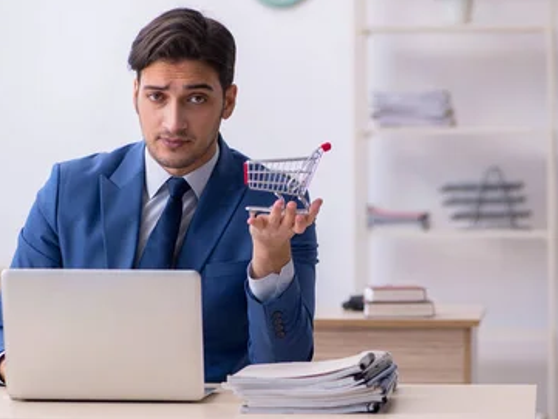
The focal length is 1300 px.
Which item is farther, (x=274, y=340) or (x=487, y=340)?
(x=487, y=340)

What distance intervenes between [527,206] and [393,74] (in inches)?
34.3

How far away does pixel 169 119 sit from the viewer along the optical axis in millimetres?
2533

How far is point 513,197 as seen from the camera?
5874mm

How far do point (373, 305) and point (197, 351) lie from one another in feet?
7.76

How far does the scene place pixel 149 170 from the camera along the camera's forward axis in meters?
2.68

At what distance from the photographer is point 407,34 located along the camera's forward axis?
6.08 metres

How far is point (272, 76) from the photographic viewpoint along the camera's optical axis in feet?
20.1

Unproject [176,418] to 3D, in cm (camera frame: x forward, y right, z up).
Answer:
(208, -16, -33)

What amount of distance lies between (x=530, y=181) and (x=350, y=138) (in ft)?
2.82

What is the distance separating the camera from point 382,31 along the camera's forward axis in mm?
5787

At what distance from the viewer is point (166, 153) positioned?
2575 millimetres

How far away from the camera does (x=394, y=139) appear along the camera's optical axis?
6096 mm

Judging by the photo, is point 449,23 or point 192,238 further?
point 449,23

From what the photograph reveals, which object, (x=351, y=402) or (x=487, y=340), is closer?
(x=351, y=402)

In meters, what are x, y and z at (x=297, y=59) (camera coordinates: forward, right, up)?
(6.13, 0.09, 0.71)

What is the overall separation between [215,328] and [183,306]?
45 centimetres

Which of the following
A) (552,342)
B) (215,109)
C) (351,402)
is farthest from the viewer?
(552,342)

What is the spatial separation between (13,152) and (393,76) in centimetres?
187

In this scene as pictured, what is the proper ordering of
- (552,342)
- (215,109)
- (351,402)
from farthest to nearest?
(552,342) > (215,109) > (351,402)

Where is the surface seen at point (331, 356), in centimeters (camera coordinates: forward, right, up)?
(451, 18, -51)

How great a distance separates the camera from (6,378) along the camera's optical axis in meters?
2.26

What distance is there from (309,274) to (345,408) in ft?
1.75
